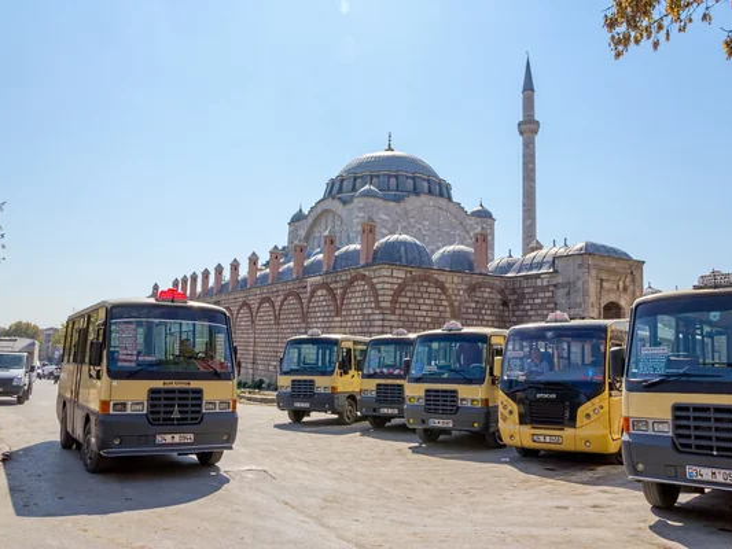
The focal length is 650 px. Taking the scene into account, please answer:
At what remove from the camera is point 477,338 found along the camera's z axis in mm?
10909

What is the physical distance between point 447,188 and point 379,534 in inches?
1674

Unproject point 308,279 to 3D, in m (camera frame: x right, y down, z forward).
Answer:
(-2.41, 0.20, 27.28)

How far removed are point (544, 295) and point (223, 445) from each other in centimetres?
1870

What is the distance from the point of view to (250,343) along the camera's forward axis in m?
32.9

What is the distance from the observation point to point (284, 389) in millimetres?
14679

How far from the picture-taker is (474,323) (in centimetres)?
2486

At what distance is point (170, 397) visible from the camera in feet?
23.8

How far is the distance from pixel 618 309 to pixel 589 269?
2.46 m

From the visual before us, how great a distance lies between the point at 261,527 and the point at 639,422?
3348 mm

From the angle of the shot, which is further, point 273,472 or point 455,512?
point 273,472

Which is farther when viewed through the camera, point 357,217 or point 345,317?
point 357,217

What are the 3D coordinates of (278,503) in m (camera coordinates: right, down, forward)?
(-0.84, 2.18, 6.22)

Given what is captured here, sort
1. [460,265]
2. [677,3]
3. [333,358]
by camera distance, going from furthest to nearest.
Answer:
[460,265]
[333,358]
[677,3]

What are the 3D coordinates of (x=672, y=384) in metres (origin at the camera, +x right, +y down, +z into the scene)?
(2.60, 0.94, 5.60)

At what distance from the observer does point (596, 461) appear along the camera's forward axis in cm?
929

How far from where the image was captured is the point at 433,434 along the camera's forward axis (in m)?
11.3

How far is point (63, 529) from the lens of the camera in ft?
16.7

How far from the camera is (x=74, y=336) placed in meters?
9.37

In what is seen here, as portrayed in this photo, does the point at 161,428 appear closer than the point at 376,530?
No

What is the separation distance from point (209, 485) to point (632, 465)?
4205mm

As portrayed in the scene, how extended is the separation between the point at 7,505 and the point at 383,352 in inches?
343

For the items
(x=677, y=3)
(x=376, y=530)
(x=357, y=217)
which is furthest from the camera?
(x=357, y=217)
